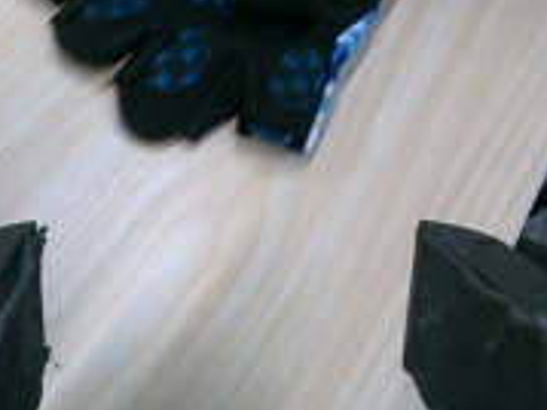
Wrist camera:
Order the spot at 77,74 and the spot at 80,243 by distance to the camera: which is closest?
Between the spot at 77,74 and the spot at 80,243, the one more in the foreground is the spot at 80,243.
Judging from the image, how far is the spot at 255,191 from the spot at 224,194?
A string stretched from the spot at 255,191 to the spot at 224,194 would measure 0.008 meters.
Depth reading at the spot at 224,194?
The z-distance from the camera to the spot at 224,194 is 0.155 meters.
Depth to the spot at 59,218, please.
Relative to the camera, the spot at 59,218 sits at a depth of 0.140 meters.
